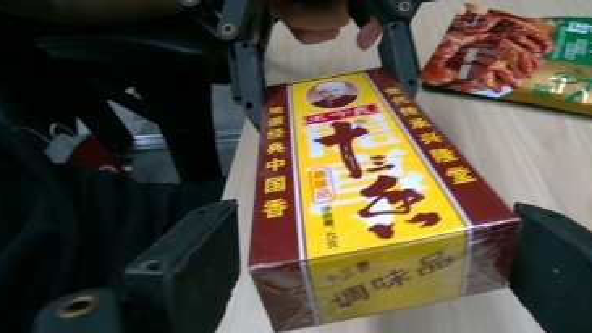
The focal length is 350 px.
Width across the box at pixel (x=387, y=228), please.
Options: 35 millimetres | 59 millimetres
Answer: 59 millimetres
